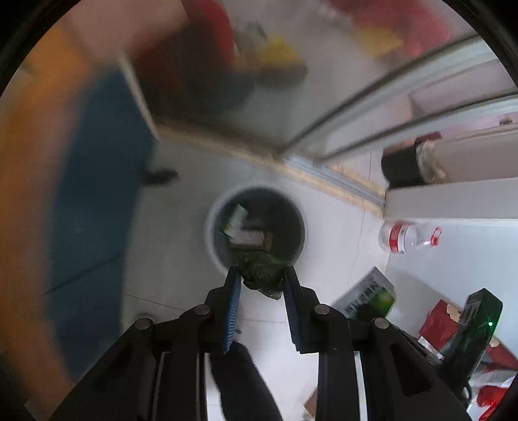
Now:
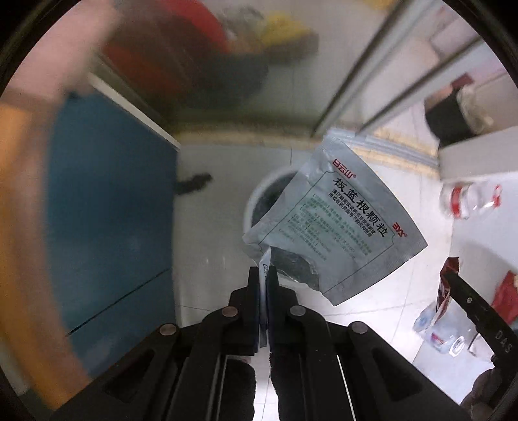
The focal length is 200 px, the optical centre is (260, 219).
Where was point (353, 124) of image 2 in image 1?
[313, 155]
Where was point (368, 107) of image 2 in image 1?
[332, 144]
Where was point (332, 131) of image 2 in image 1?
[293, 158]
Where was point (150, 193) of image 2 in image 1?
[125, 177]
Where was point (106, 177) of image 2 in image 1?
[100, 151]
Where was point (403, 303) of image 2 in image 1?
hidden
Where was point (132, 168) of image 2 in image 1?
[119, 149]
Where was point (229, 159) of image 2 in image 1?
[196, 162]
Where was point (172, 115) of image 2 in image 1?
[156, 107]
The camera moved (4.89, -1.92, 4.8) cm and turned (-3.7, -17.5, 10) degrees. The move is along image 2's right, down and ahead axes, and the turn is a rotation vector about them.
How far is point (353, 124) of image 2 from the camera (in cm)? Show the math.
In image 1: (313, 155)
Lens distortion: too large to triangulate
Depth by eye ~ 55.2 cm
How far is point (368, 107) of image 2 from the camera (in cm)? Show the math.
In image 1: (332, 144)
Lens distortion: too large to triangulate
Depth by eye ~ 42.4 cm
